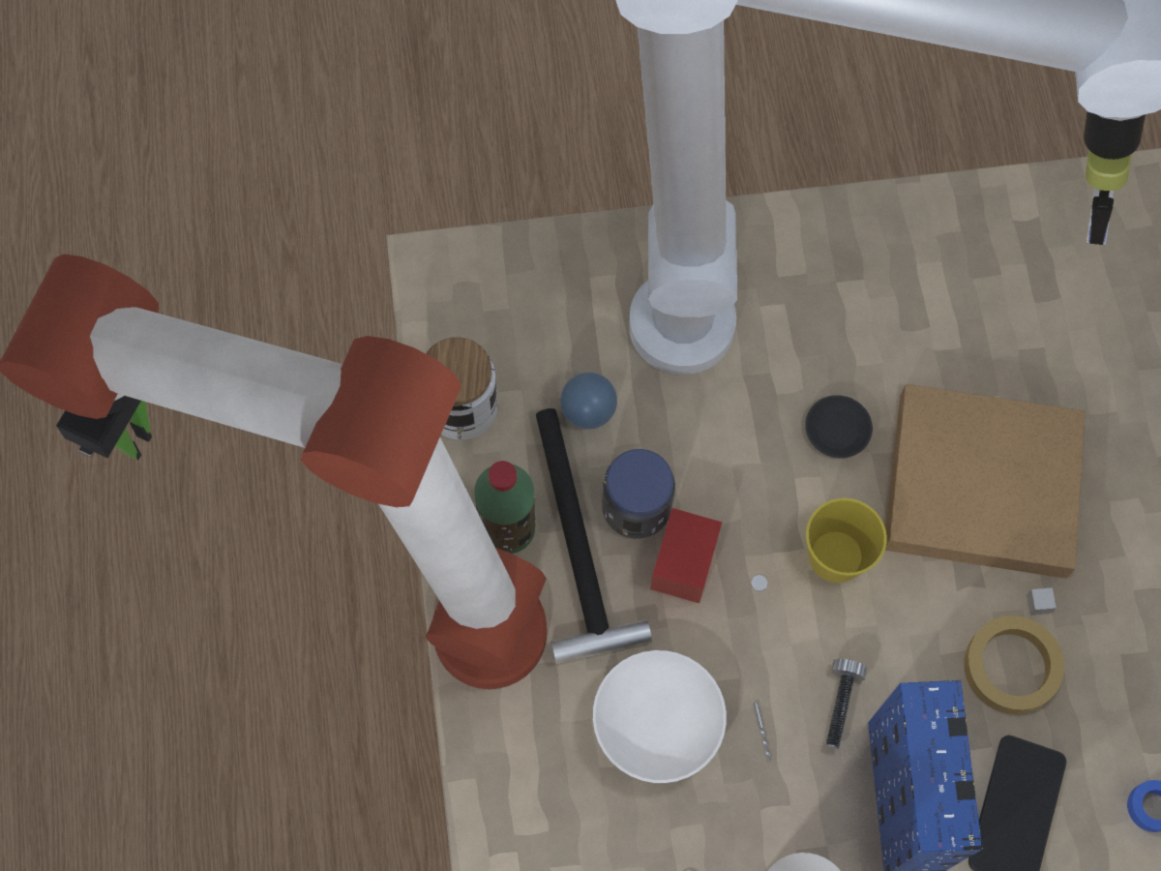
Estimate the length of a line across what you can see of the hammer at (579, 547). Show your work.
Actual size ≈ 29.5 cm
Opposite edges: (549, 409), (603, 652)
Apparent size = √((603 - 549)² + (652 - 409)²) = 249 px
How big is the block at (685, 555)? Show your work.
Actual size ≈ 9.3 cm
Opposite edges: (674, 595), (697, 515)
Apparent size = √((697 - 674)² + (595 - 515)²) = 83 px
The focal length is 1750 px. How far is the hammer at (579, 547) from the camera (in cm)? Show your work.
Depth = focal length · actual size / apparent size = 1750 · 29.5 / 249 = 207.3 cm
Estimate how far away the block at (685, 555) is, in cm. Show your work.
Depth = focal length · actual size / apparent size = 1750 · 9.3 / 83 = 196.1 cm
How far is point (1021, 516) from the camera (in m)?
1.990
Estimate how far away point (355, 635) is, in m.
2.834
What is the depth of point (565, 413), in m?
2.029
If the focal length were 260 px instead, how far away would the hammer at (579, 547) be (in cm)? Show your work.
Depth = focal length · actual size / apparent size = 260 · 29.5 / 249 = 30.8 cm
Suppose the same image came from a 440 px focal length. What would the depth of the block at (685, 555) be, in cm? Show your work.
Depth = focal length · actual size / apparent size = 440 · 9.3 / 83 = 49.3 cm
